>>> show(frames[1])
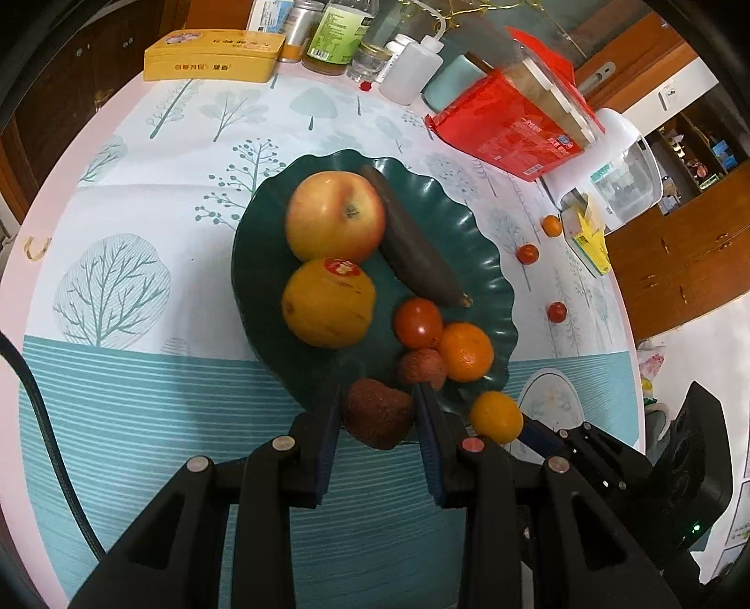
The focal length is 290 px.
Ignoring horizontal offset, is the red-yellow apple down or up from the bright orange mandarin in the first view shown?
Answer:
Up.
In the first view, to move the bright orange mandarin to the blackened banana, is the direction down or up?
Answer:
Up.
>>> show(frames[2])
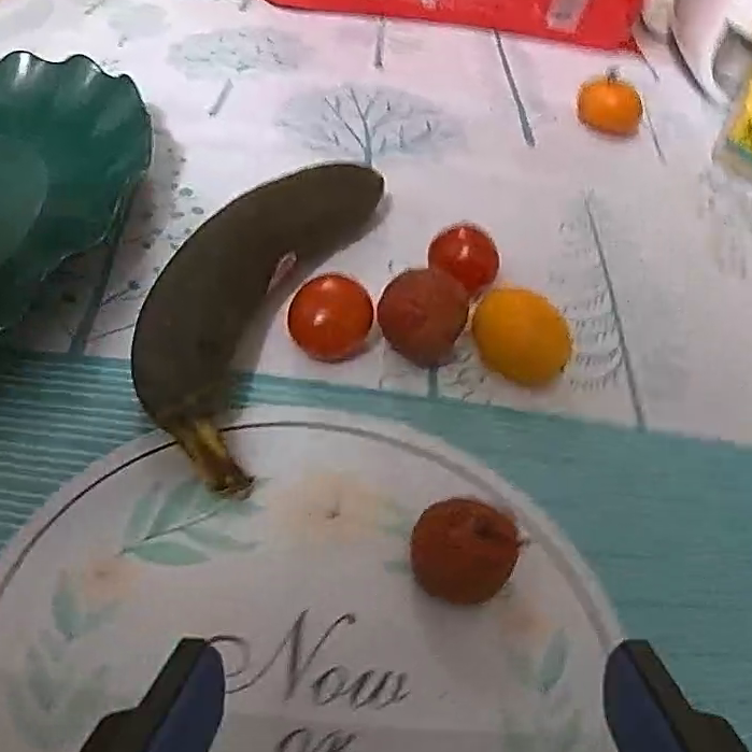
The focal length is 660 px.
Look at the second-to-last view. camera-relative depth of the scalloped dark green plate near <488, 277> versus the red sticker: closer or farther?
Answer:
Farther.
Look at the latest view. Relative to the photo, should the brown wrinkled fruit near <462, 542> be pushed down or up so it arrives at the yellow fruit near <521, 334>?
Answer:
Up.
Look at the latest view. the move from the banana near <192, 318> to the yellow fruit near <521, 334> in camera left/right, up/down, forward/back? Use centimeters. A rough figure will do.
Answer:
Right 10 cm, then down 0 cm, then forward 3 cm.
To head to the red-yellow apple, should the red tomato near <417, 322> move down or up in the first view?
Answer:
Up.
